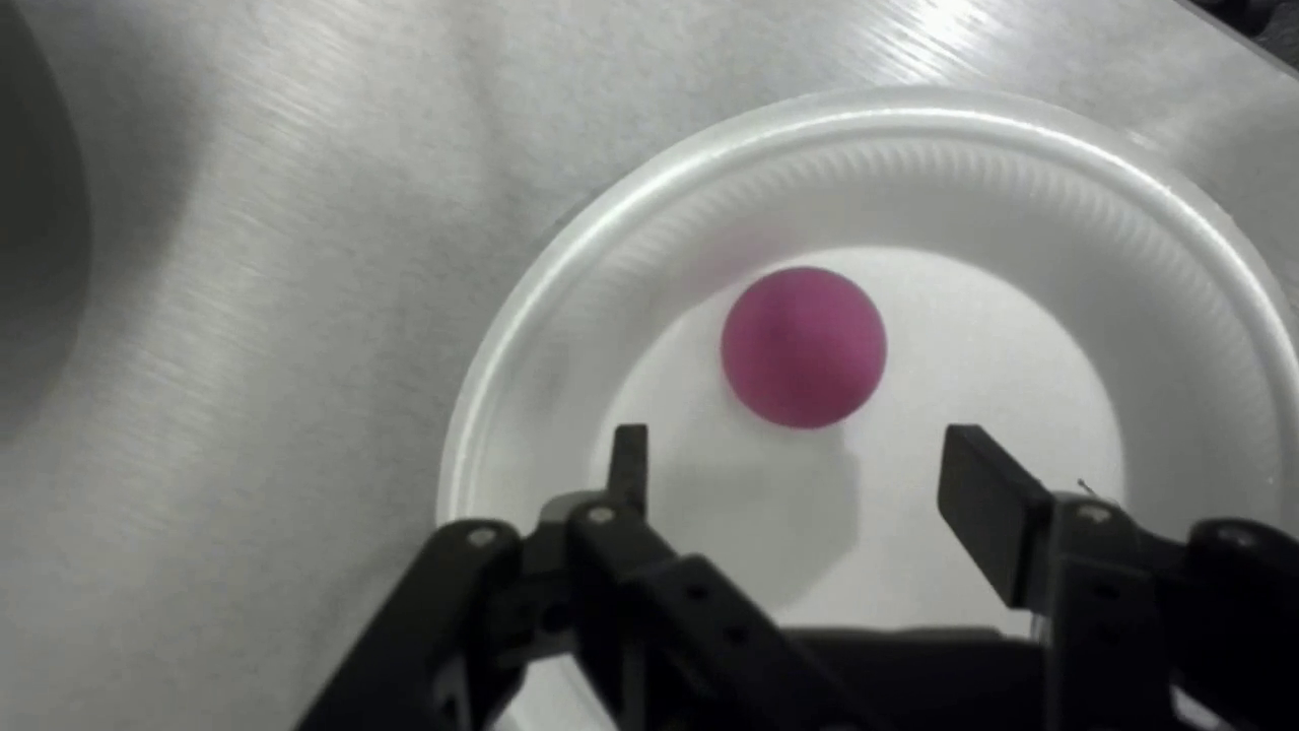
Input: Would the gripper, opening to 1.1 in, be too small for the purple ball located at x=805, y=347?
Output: Yes
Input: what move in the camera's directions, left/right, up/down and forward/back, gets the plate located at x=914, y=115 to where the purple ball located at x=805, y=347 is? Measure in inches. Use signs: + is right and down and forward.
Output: -0.8, 2.1, 0.9
